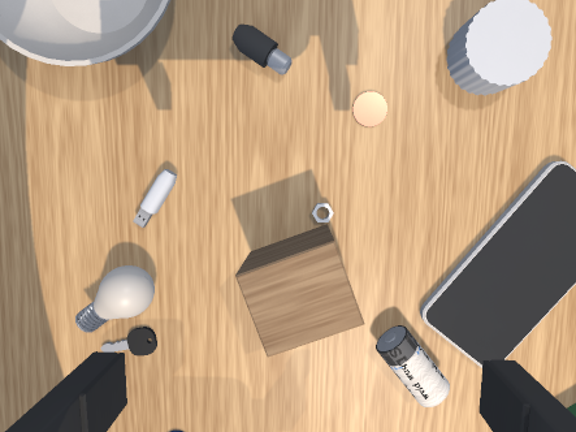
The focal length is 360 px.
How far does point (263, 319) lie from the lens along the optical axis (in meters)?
0.203

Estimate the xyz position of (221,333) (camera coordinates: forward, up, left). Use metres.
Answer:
(0.271, -0.087, 0.048)

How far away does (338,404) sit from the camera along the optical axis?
27.4 centimetres

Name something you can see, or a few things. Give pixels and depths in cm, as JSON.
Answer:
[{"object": "bulb", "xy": [117, 298], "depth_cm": 23.4}, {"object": "plug", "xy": [155, 197], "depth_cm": 24.6}, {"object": "coin", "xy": [369, 108], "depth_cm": 24.4}, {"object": "battery", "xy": [412, 366], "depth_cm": 24.0}, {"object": "key", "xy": [135, 342], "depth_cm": 27.1}, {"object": "nut", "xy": [328, 217], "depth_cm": 24.9}]

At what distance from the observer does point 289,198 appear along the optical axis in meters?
0.256

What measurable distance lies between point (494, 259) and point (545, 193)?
0.055 metres

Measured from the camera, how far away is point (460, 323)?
253 mm

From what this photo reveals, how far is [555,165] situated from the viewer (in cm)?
23.7

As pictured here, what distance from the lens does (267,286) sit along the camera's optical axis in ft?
0.659

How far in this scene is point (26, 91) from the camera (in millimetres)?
254

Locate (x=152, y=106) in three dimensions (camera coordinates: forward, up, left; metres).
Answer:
(0.252, 0.076, 0.093)

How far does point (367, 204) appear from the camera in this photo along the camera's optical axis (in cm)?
25.4
